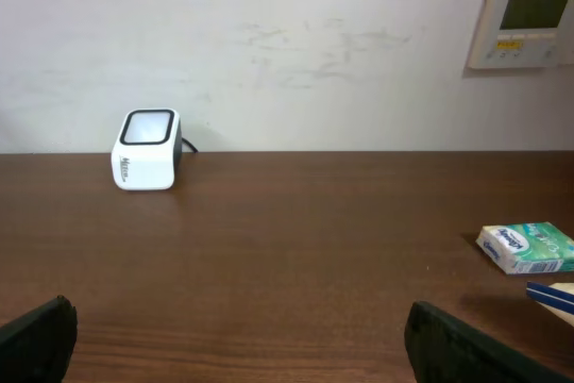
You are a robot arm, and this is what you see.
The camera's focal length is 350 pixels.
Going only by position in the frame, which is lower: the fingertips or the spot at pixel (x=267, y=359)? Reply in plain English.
The spot at pixel (x=267, y=359) is lower in the frame.
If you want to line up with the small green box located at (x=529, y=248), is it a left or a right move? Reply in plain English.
Measured against the claw, the small green box located at (x=529, y=248) lies right.
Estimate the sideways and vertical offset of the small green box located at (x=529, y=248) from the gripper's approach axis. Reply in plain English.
The sideways and vertical offset from the gripper's axis to the small green box located at (x=529, y=248) is 283 mm right and 119 mm down.
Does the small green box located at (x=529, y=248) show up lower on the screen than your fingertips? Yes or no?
No.
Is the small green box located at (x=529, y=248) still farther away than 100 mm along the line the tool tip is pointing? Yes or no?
yes
